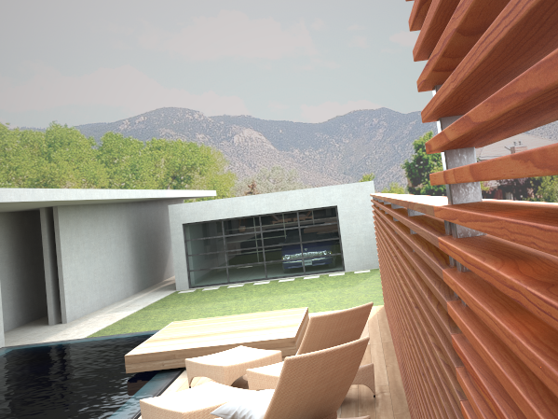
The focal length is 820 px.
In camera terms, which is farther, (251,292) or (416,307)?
(251,292)

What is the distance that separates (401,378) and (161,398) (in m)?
2.32

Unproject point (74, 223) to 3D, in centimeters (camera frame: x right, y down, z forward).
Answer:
(-557, 35, 2276)

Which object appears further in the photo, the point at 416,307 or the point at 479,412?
the point at 416,307

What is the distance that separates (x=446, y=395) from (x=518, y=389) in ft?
4.82

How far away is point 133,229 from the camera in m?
28.6

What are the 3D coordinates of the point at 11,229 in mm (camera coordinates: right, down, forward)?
(-7095, 490, 22284)

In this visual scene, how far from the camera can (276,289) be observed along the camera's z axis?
23.9 m

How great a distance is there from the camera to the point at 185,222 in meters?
27.4

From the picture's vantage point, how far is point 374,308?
13.0m

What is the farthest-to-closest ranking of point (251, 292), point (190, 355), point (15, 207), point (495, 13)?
point (251, 292) > point (15, 207) > point (190, 355) > point (495, 13)

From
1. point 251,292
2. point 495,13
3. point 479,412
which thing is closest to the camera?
point 495,13

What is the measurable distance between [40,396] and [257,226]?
59.1 feet

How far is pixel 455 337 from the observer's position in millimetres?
2203

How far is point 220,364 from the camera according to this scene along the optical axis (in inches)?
330

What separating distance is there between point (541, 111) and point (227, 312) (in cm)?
1910

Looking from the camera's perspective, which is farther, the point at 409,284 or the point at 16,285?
the point at 16,285

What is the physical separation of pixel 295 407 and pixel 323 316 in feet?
4.82

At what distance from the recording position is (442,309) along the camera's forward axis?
8.85 ft

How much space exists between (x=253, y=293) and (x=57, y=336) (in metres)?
6.21

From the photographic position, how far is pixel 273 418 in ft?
18.5

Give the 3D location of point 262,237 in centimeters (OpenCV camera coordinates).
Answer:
(-54, 89, 2729)

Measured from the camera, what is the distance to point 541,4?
80 cm
